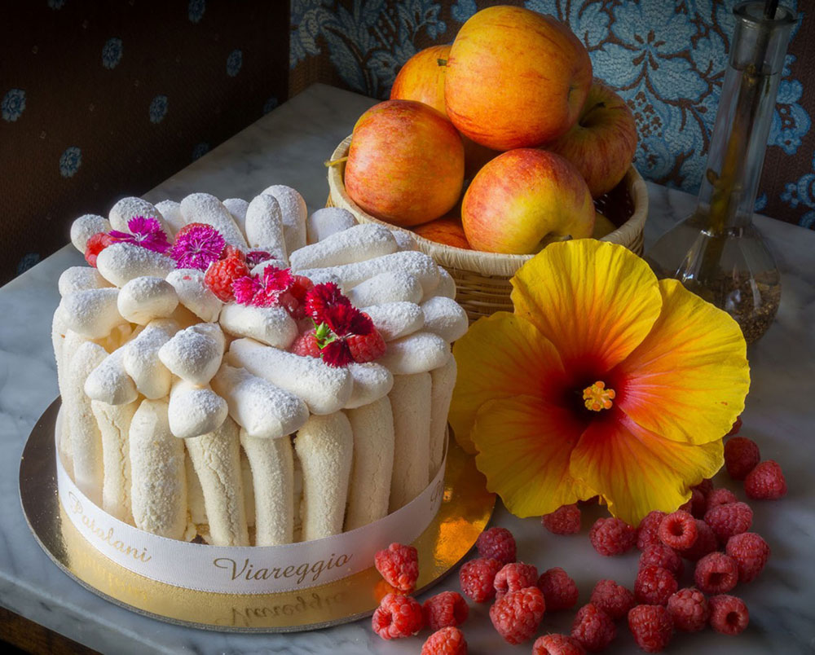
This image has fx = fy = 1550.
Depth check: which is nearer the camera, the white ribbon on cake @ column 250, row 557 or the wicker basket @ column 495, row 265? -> white ribbon on cake
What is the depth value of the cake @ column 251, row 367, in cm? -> 70.5
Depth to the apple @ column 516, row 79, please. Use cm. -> 85.5
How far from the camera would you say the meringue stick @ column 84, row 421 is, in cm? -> 72.4
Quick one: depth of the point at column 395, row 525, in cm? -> 75.2
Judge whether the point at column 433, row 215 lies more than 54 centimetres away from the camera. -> Yes.
